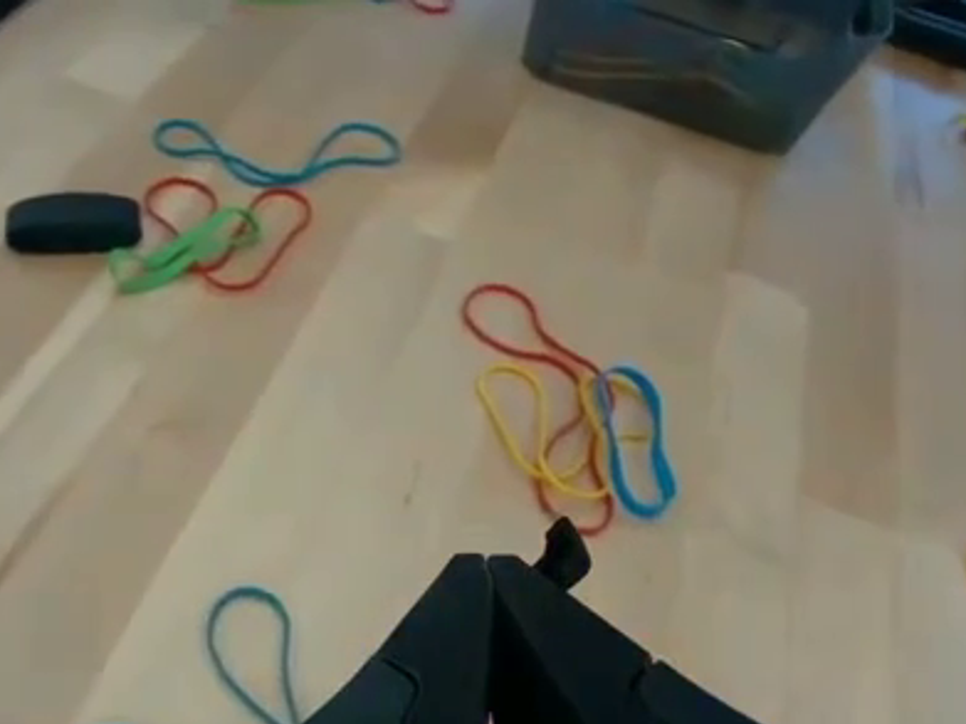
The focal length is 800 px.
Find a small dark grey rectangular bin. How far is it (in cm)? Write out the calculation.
Location: (730, 65)
Opposite edges: (537, 76), (851, 76)
Size in pixels = 851 − 537 = 314 px
Actual size ≈ 17.6 cm
Depth = focal length × actual size / size in pixels = 800 × 17.6 / 314 = 44.8 cm
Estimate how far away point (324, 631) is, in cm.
28.8
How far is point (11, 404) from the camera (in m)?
0.32
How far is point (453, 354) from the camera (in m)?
0.37
